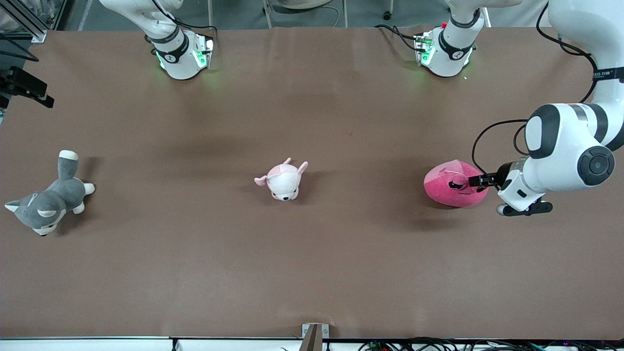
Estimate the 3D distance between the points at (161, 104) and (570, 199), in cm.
151.8
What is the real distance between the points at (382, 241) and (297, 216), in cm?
29.4
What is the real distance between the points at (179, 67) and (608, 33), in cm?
124.3
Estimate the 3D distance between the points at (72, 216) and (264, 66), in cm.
87.8
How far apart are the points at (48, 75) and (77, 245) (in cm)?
74.5
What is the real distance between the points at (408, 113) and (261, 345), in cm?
94.4
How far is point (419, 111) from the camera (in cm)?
122.2
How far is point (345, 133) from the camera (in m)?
1.198
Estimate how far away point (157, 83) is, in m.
1.289
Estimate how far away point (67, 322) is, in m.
0.980
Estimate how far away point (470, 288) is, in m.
0.997
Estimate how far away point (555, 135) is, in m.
0.607
